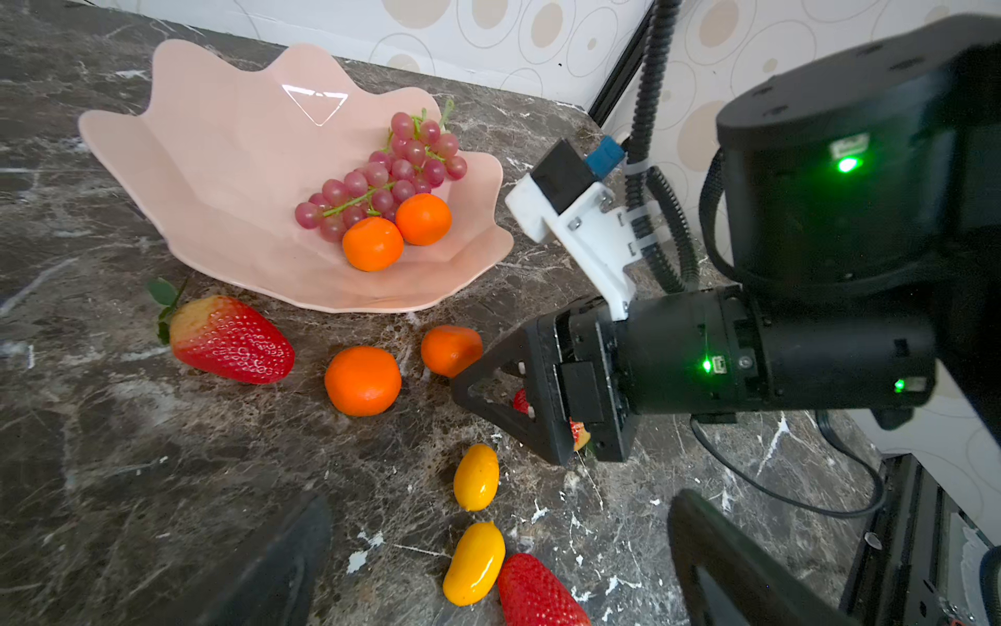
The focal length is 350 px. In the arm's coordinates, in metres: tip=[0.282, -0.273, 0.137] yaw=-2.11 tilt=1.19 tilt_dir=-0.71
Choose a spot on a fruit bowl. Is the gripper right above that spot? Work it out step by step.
Fruit bowl: at (237, 142)
Where the gripper would land: (394, 569)
Error right in the picture ≈ -0.166 m
Error up in the picture ≈ 0.240 m
Picture right, in the arm's axes = (cos(yaw), sin(yaw)) = (cos(-2.11), sin(-2.11)) = (-0.513, -0.858)
Picture up, in the arm's axes = (-sin(yaw), cos(yaw)) = (0.858, -0.513)
Move = error right × picture right + error up × picture up = -0.166 × (-0.513, -0.858) + 0.240 × (0.858, -0.513) = (0.291, 0.019) m
New position = tip + move = (0.282, -0.273) + (0.291, 0.019) = (0.573, -0.254) m
Length of the move = √(0.291² + 0.019²) = 0.292 m
Lined up (within 0.02 m)? 0.292 ≥ 0.02, so no
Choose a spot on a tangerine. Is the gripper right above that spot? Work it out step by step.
Tangerine: at (363, 381)
Where the gripper would land: (394, 569)
Error right in the picture ≈ -0.039 m
Error up in the picture ≈ 0.078 m
Picture right, in the arm's axes = (cos(yaw), sin(yaw)) = (cos(-2.11), sin(-2.11)) = (-0.513, -0.858)
Picture up, in the arm's axes = (-sin(yaw), cos(yaw)) = (0.858, -0.513)
Move = error right × picture right + error up × picture up = -0.039 × (-0.513, -0.858) + 0.078 × (0.858, -0.513) = (0.087, -0.007) m
New position = tip + move = (0.282, -0.273) + (0.087, -0.007) = (0.369, -0.280) m
Length of the move = √(0.087² + (-0.007)²) = 0.087 m
Lined up (within 0.02 m)? 0.087 ≥ 0.02, so no
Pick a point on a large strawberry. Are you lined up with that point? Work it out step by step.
Large strawberry: at (220, 337)
Where the gripper would land: (394, 569)
Error right in the picture ≈ -0.112 m
Error up in the picture ≈ 0.088 m
Picture right, in the arm's axes = (cos(yaw), sin(yaw)) = (cos(-2.11), sin(-2.11)) = (-0.513, -0.858)
Picture up, in the arm's axes = (-sin(yaw), cos(yaw)) = (0.858, -0.513)
Move = error right × picture right + error up × picture up = -0.112 × (-0.513, -0.858) + 0.088 × (0.858, -0.513) = (0.133, 0.051) m
New position = tip + move = (0.282, -0.273) + (0.133, 0.051) = (0.415, -0.222) m
Length of the move = √(0.133² + 0.051²) = 0.142 m
Lined up (within 0.02 m)? 0.142 ≥ 0.02, so no
